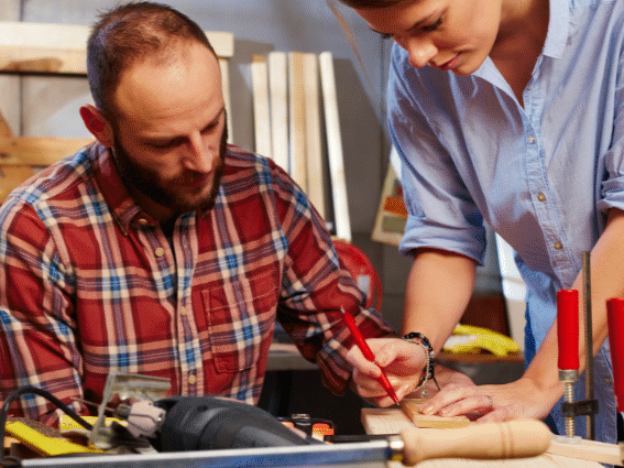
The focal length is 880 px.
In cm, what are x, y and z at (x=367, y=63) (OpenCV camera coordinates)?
(27, -85, 441)

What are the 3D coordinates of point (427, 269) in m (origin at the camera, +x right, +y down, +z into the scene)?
(0.23, 0.07, 1.80)

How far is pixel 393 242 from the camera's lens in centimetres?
438

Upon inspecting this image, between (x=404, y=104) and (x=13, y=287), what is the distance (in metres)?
0.84

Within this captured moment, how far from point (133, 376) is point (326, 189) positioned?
334 cm

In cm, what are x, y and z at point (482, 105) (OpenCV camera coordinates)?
(31, -23, 163)

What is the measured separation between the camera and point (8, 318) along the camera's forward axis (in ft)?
5.15

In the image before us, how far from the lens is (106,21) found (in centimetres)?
172

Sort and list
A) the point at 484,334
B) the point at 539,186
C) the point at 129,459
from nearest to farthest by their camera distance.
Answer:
the point at 129,459, the point at 539,186, the point at 484,334

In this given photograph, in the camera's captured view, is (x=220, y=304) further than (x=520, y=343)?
No

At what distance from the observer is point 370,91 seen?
4.43 meters

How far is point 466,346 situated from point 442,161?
2.10 m

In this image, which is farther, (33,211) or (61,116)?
(61,116)

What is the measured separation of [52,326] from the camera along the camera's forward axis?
5.20ft

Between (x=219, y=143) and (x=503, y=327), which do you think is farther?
(x=503, y=327)

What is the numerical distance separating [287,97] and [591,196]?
2.84 m

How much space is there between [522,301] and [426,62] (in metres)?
3.17

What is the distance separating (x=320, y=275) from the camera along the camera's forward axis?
6.26 ft

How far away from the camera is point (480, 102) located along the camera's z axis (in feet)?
5.34

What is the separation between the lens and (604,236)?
144 cm

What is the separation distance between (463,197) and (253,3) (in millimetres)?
2802

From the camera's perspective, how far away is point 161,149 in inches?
64.3

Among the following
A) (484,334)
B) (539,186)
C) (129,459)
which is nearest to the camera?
(129,459)
